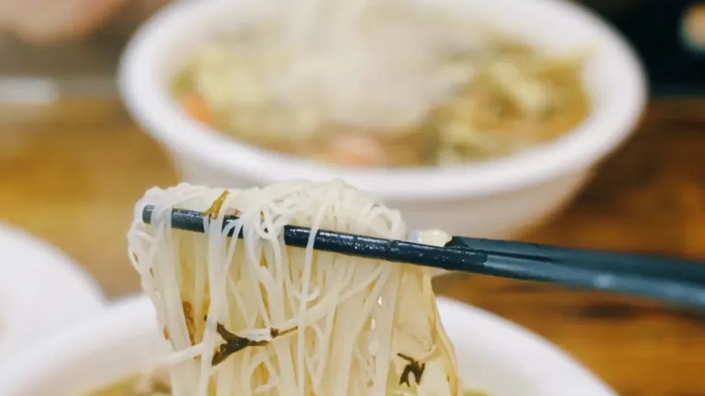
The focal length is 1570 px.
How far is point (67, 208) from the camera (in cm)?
63.5
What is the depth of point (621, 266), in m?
0.381
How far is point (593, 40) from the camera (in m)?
0.668
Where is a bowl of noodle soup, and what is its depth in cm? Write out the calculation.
Position in the image: (385, 80)
Opposite edges: (124, 55), (643, 105)
Span in the image = sqrt((643 - 124)**2 + (105 - 55)**2) = 521 px
True span ~ 21.9 cm
Distance from the camera = focal length * true span / span in the image = 1570 * 21.9 / 521 = 66.0 cm
